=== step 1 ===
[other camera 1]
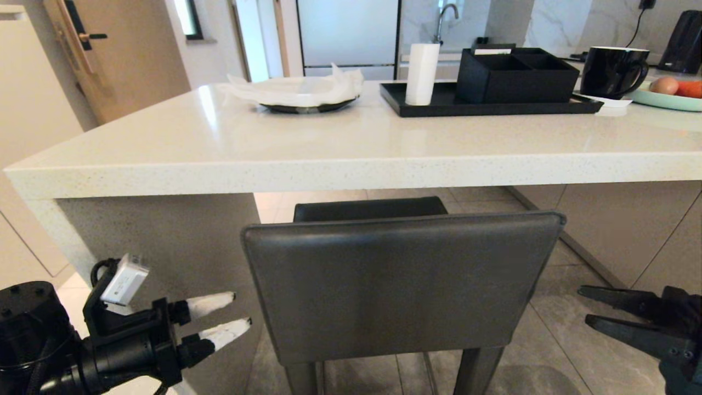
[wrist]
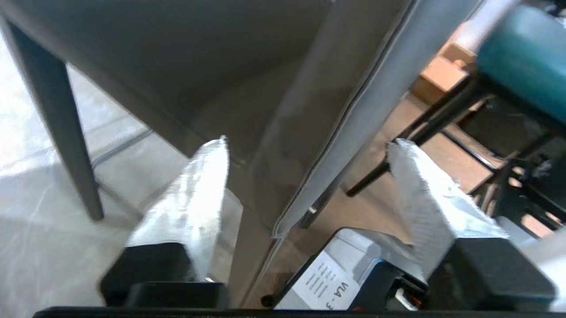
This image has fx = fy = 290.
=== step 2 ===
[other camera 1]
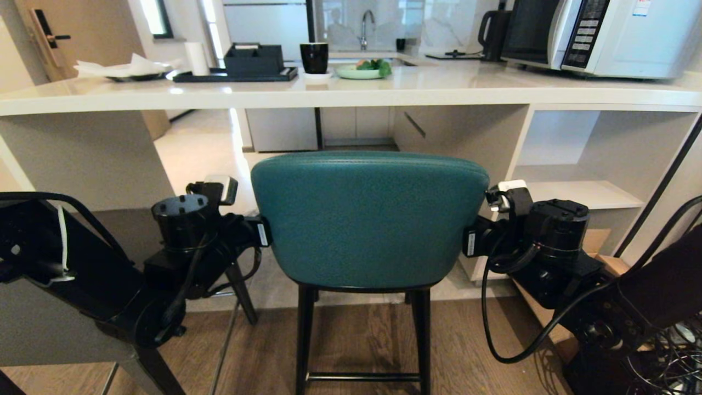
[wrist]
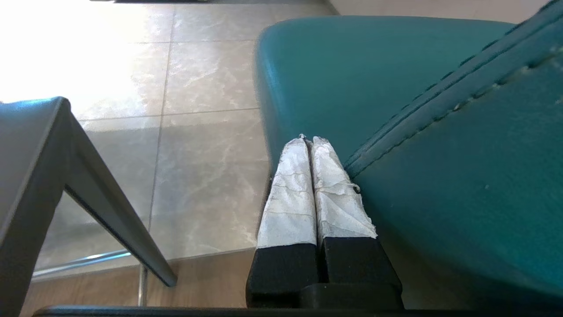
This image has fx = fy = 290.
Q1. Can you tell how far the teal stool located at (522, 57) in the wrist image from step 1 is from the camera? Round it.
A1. 56 centimetres

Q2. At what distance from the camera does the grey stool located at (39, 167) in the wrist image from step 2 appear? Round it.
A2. 27 centimetres

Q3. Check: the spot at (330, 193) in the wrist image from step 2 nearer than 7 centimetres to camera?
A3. no

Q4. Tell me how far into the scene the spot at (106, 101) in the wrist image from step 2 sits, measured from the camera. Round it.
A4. 116 centimetres

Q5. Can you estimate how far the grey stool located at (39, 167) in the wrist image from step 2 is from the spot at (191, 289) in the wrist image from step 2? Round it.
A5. 55 centimetres

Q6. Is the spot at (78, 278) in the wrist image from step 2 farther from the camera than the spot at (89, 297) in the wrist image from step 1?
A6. yes

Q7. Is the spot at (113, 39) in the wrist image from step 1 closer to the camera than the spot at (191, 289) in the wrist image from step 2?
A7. yes

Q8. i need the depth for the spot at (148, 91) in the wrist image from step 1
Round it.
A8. 27 centimetres

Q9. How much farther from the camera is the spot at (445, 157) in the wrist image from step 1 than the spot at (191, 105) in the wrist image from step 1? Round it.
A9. 113 centimetres

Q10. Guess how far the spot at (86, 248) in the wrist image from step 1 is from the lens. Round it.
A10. 67 centimetres

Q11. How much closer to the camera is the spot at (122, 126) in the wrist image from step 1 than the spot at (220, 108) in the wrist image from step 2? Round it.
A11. 27 centimetres

